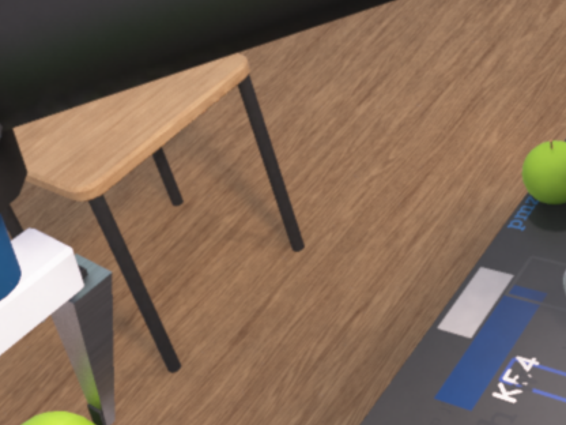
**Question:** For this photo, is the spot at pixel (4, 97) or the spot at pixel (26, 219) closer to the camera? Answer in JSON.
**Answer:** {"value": "spot at pixel (4, 97)"}

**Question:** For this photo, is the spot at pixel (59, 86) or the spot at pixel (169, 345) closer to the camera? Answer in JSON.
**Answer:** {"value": "spot at pixel (59, 86)"}

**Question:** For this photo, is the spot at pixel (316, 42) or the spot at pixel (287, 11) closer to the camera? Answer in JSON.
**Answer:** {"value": "spot at pixel (287, 11)"}

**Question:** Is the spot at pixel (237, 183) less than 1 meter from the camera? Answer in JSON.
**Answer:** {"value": false}

